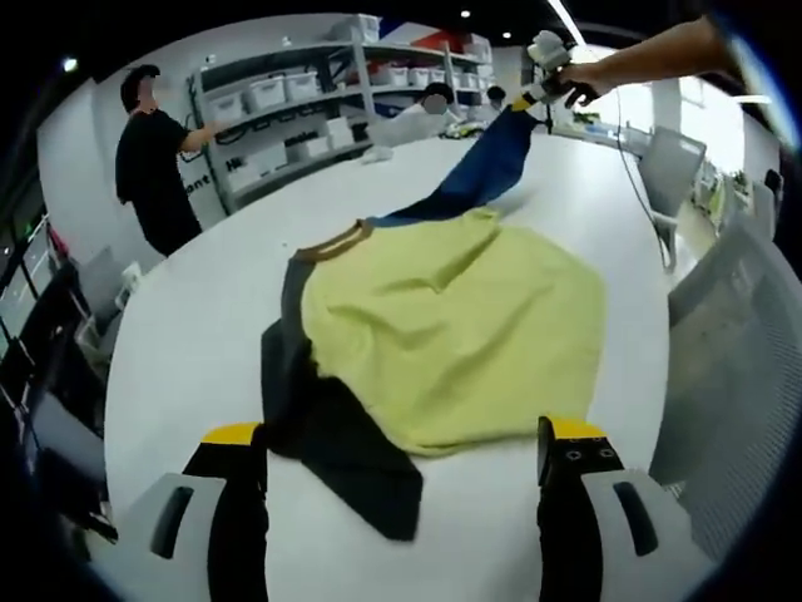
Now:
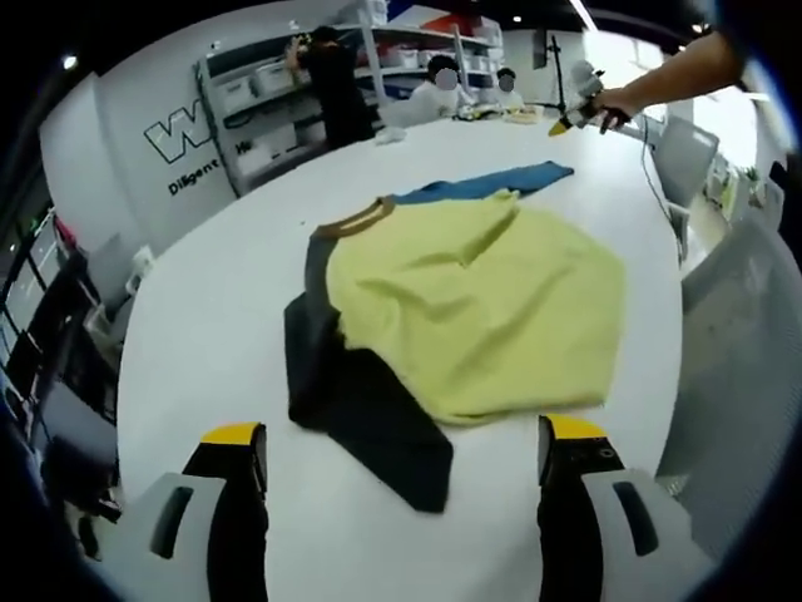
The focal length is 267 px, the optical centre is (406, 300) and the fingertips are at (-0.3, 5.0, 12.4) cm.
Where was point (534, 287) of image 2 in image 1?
[510, 309]
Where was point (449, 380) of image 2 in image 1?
[417, 410]
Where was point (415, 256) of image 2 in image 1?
[389, 281]
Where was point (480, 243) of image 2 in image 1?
[454, 268]
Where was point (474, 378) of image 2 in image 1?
[444, 407]
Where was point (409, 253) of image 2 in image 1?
[383, 279]
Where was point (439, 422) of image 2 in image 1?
[407, 452]
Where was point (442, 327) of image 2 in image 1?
[413, 355]
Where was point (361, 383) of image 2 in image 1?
[334, 411]
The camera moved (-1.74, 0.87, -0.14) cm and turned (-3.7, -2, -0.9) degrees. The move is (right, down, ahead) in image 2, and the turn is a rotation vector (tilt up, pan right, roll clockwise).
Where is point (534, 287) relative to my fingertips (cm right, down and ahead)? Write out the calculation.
Match in image 1: (510, 309)
Lens distortion: too large to triangulate
Depth by eye ~ 24.3 cm
Right of the camera ~ 12.7 cm
Down from the camera ~ -1.3 cm
Offset = (right, down, depth) - fingertips = (12.7, -1.3, 24.3) - (-0.3, 5.0, 12.4) = (13.0, -6.3, 11.9) cm
Would closing now pinch that exact spot? no
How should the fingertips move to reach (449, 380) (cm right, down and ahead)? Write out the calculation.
Match in image 1: (417, 410)
Lens distortion: small
Corrected for the turn = (417, 410) rotated by (3.7, 2, 0.9) degrees = (424, 391)
Parallax in x = 424 - 449 = -25 px
Pixels from centre = 424 - 406 = 18 px
Depth = (focal length * move right - pixels from centre * move ahead) / parallax = (267 * (-1.74) - 18 * (-0.14)) / (-25) = (-464.58 - (-2.52)) / (-25) = -462.06 / (-25) = 18.5 cm
Right of the camera ~ 3.1 cm
Down from the camera ~ 5.8 cm
Offset = (right, down, depth) - fingertips = (3.1, 5.8, 18.5) - (-0.3, 5.0, 12.4) = (3.4, 0.8, 6.1) cm
Would closing now pinch that exact spot? no
